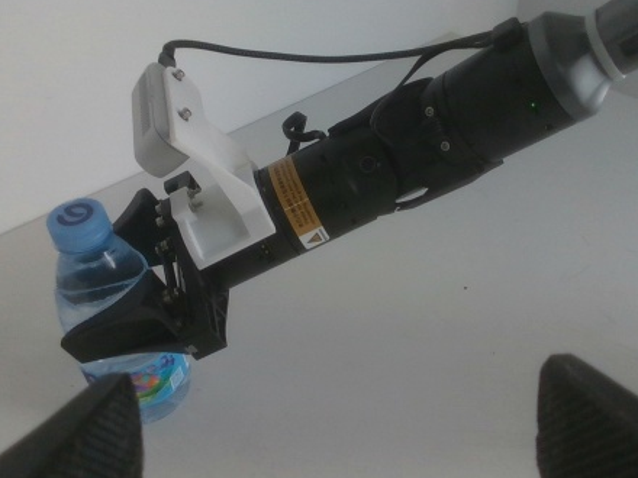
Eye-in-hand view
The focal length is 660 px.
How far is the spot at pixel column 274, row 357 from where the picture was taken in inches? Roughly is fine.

Roughly 19 inches

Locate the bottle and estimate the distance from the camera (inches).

column 99, row 277, 14 inches

